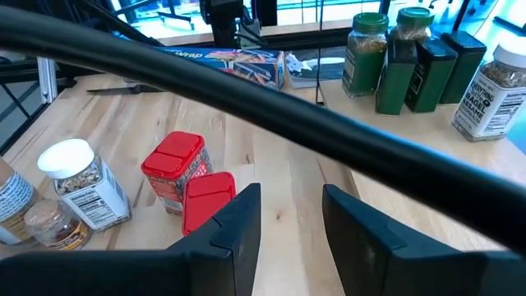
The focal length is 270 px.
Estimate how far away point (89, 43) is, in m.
0.045
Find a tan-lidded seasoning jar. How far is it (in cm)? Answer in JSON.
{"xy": [61, 231], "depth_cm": 27.3}
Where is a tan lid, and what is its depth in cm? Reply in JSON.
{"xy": [43, 215], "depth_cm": 26.5}
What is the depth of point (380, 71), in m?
0.367
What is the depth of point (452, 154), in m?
0.308
